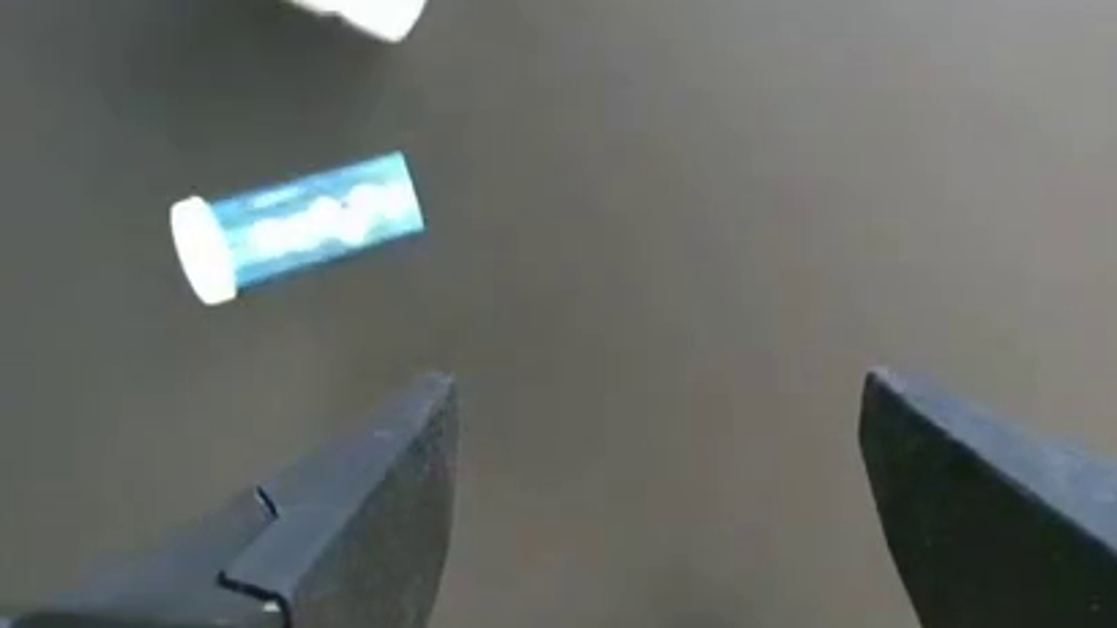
> Does the small teal-banded bottle near (x=290, y=227) appear somewhere other than left of the photo's centre?
no
> If this photo were placed immediately to the right of another photo, would the small teal-banded bottle near (x=290, y=227) be closer to the join than to this photo's outer edge?
yes
